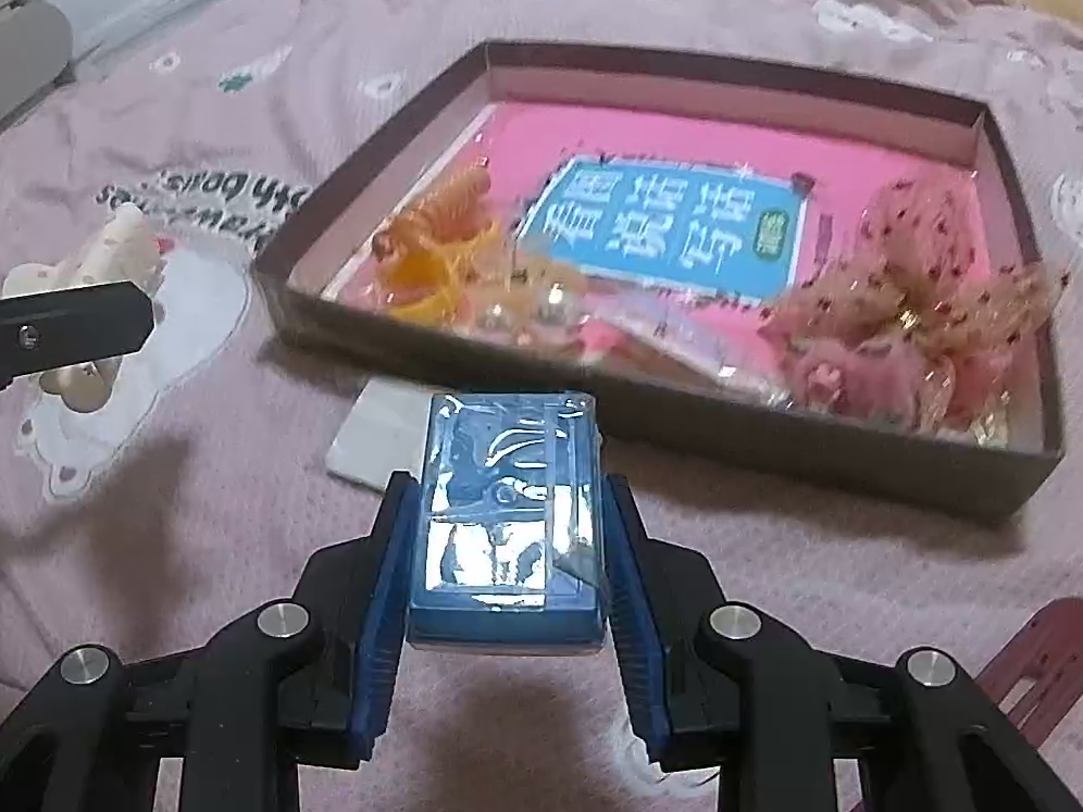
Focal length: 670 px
Would the small blue packet make it through a 5 centimetres-wide passage? True or false? Answer: True
Could you estimate how far the small blue packet is from the camera (cm)? Answer: 9.8 centimetres
